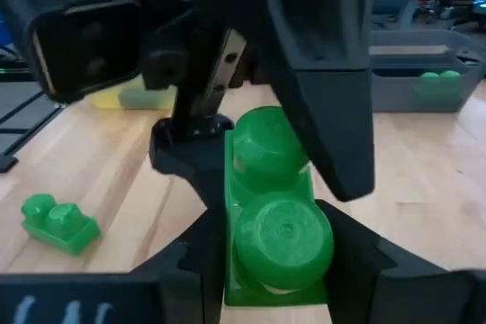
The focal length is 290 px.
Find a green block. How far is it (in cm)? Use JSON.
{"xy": [281, 238], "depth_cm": 7.3}
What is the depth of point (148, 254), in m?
0.252
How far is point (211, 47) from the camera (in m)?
0.125
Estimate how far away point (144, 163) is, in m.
0.352
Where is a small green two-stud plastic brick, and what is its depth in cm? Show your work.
Position in the image: (54, 223)
Edge pixels: (22, 205), (93, 239)
Size in the image = sqrt((93 - 22)^2 + (239 - 205)^2) = 79 px
Real size ≈ 6.6 cm
Distance = focal length * real size / size in the image = 290 * 6.6 / 79 = 24.2 cm
